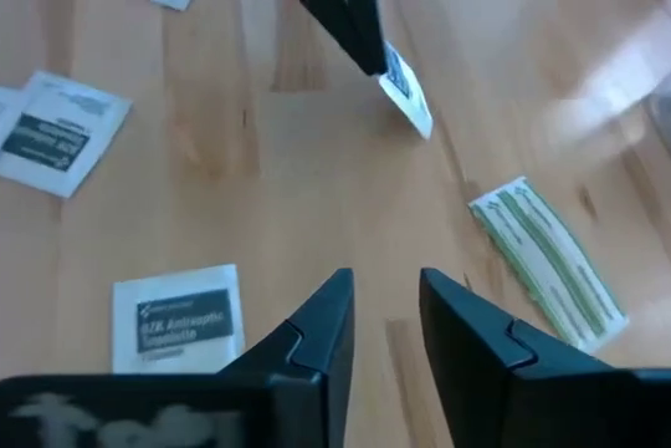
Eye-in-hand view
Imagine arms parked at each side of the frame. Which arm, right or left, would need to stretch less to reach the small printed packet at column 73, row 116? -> left
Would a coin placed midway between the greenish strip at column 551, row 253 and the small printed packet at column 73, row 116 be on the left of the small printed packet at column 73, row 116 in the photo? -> no
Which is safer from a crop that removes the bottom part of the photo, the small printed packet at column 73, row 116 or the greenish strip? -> the small printed packet
